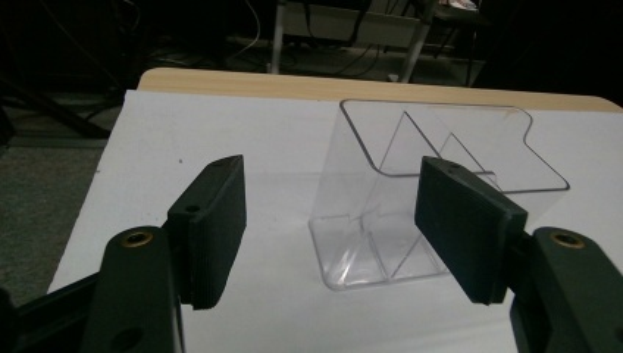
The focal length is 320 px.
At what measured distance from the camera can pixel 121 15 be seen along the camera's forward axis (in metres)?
1.50

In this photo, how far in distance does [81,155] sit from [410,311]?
132.7 cm

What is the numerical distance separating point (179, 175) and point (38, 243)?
3.084 feet

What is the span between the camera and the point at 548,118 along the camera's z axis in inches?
17.47

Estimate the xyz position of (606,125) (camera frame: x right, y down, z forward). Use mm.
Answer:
(428, -74, 461)

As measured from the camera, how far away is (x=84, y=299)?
6.3 cm

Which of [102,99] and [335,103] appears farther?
[102,99]

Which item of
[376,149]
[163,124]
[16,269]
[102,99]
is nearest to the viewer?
[376,149]

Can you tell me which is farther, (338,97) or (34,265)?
(34,265)

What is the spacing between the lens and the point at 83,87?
1.27m

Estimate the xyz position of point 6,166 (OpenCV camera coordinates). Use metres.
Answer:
(-1.022, -0.033, 1.061)

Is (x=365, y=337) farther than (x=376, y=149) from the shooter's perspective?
No

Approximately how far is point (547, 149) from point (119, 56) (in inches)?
55.76

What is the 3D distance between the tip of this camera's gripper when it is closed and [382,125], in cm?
9.8

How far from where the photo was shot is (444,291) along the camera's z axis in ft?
0.72

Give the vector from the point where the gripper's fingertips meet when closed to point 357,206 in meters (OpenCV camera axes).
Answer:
(0.013, 0.013, 0.049)

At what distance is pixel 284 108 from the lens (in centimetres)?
35.4

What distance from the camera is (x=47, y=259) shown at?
2.848ft

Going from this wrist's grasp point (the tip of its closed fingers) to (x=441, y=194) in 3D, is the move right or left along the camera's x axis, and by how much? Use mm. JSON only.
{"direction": "right", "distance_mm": 29}

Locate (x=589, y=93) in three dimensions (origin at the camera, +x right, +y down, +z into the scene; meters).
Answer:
(0.888, -0.266, 1.010)

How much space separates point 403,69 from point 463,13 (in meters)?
0.41

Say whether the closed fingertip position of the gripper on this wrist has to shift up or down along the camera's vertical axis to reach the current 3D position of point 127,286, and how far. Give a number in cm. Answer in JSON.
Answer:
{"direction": "down", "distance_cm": 1.7}

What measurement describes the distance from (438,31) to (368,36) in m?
0.90

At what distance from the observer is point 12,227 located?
36.05 inches

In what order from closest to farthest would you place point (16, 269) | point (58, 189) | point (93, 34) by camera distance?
point (16, 269) < point (58, 189) < point (93, 34)

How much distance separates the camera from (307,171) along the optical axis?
28.6 cm
